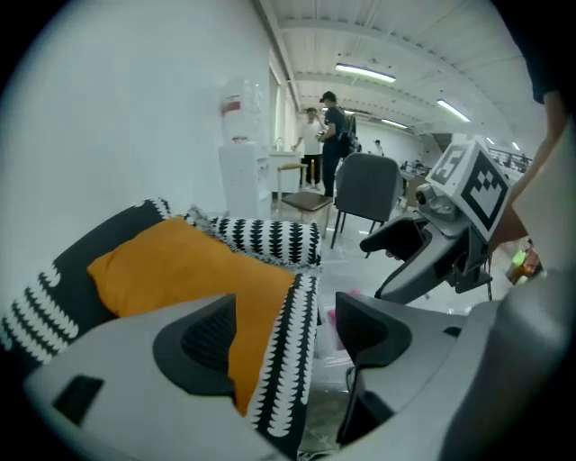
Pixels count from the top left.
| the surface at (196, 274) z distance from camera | 29.3 cm |
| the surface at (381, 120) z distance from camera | 414.0 cm |
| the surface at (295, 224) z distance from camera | 47.0 cm |
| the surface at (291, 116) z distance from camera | 411.8 cm |
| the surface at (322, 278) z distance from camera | 95.0 cm |
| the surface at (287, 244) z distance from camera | 45.5 cm |
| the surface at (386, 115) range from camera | 392.8 cm |
